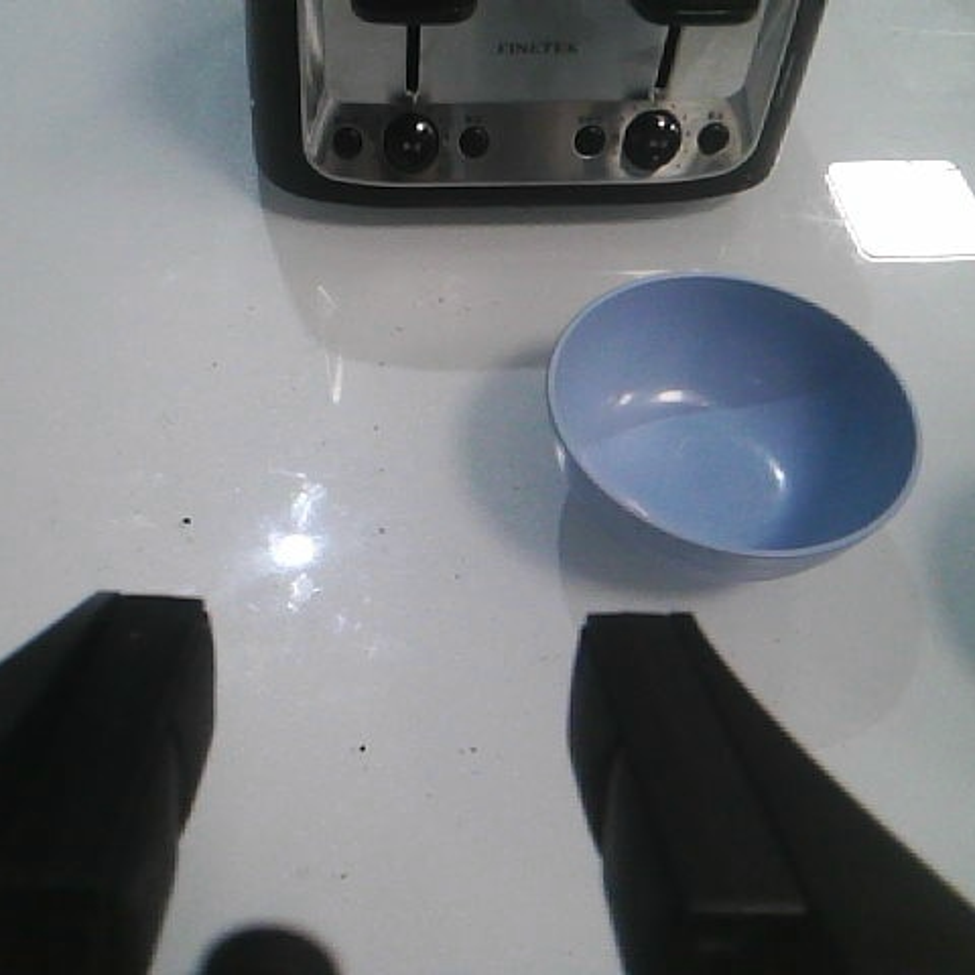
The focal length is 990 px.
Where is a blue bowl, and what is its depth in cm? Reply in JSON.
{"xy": [734, 425], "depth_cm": 42.6}
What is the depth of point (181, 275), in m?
0.48
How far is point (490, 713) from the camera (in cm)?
35.2
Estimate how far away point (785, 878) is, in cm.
7.4
